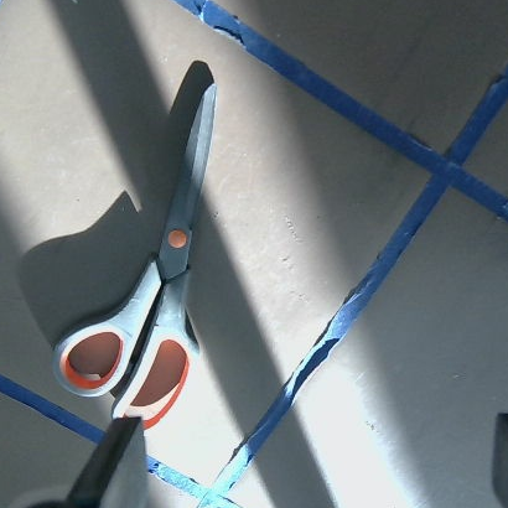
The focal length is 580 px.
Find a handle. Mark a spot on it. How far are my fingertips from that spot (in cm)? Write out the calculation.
Where the fingertips would meet: at (319, 421), depth: about 15.9 cm
Handle: at (92, 356), depth: about 32.8 cm
Forward = object depth - fingertip depth = 32.8 - 15.9 = 16.9 cm
Right of the fingertips: about -11.6 cm
Down from the fingertips: about 0.4 cm
Distance = sqrt(forward^2 + right^2 + down^2) = sqrt(16.9^2 + (-11.6)^2 + 0.4^2) = 20.5 cm
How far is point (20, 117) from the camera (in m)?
0.296
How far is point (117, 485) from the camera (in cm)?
11.8
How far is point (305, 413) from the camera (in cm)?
33.8
